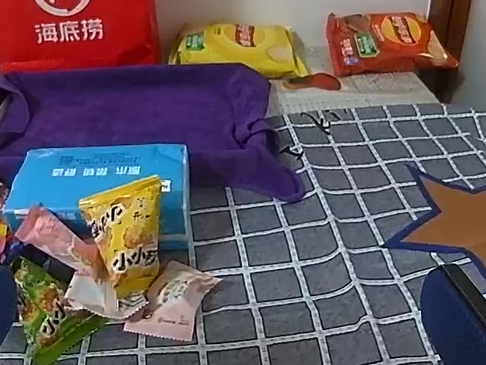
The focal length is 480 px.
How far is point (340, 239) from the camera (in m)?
0.395
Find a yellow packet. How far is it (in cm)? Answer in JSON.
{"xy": [129, 237], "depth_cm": 32.8}
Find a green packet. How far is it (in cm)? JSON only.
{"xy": [48, 311], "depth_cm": 30.4}
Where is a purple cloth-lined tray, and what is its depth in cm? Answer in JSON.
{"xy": [133, 105], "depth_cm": 60.3}
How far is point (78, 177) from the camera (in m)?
0.392
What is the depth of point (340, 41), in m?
0.690
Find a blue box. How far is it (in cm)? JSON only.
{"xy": [102, 183], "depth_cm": 38.7}
